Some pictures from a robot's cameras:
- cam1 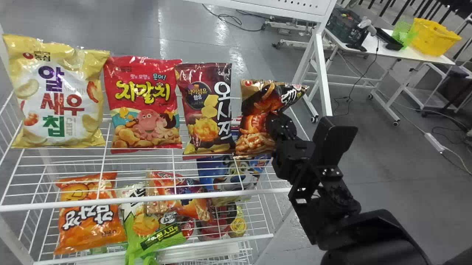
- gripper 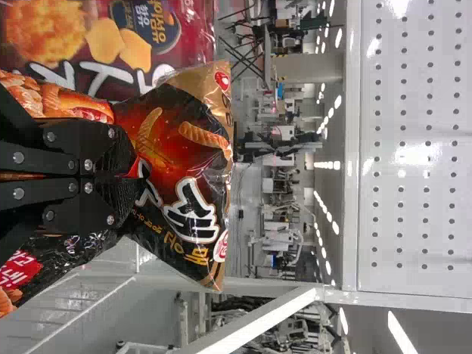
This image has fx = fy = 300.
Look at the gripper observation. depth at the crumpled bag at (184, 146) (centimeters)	18.7
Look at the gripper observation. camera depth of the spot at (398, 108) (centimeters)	30.6
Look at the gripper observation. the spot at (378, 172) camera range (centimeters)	31.1
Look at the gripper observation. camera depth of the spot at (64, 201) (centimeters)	12.1
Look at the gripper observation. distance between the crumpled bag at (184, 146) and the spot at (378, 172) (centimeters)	22.1
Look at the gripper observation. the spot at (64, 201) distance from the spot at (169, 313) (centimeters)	290.9
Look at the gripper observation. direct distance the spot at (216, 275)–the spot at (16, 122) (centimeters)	14.5
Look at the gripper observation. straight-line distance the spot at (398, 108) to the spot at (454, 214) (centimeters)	12.4
